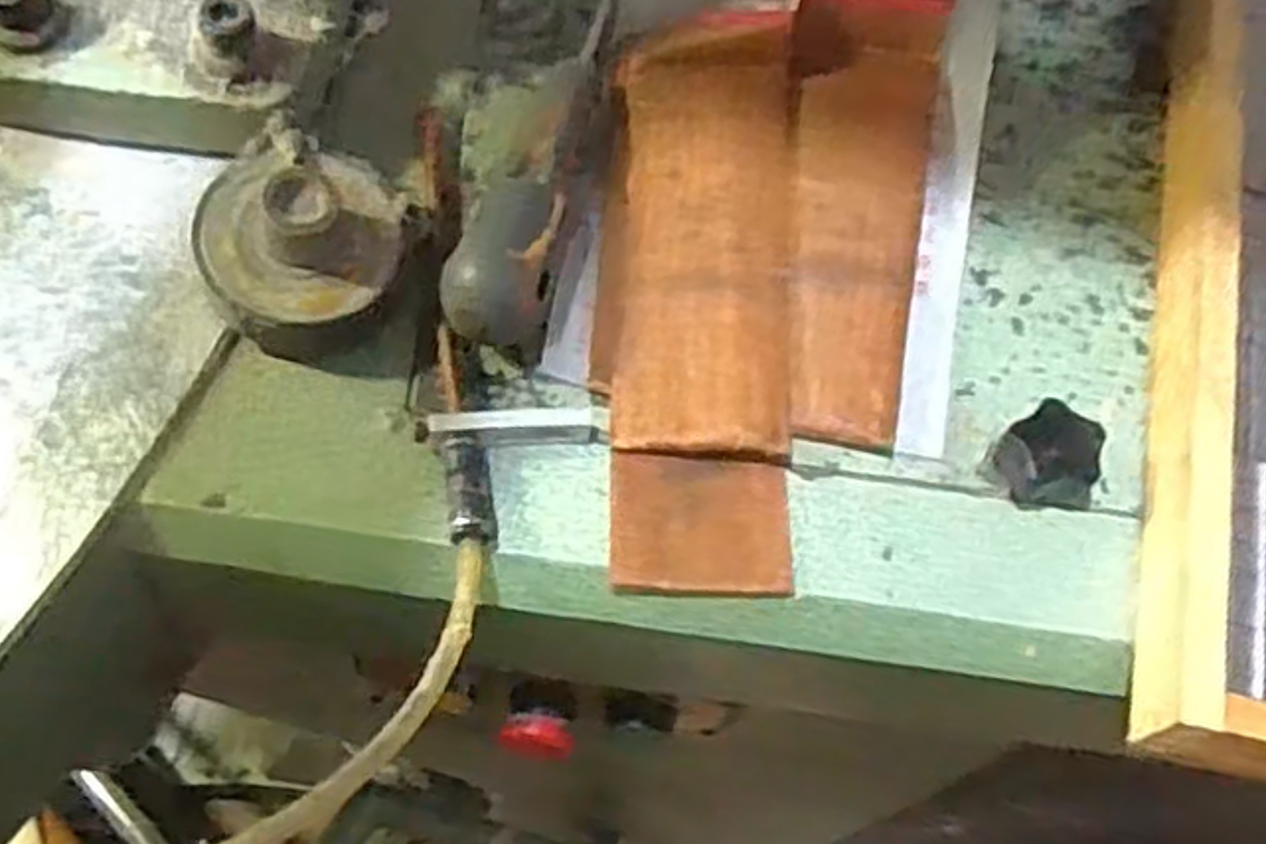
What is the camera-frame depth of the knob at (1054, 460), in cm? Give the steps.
Edge pixels: (989, 453), (1103, 453)
Real size across the line of sight ≈ 3.6 cm
Size in the image = 1103 − 989 = 114 px
Focal length ≈ 1190 px
Distance from the camera = focal length × real size / size in the image = 1190 × 3.6 / 114 = 37.6 cm
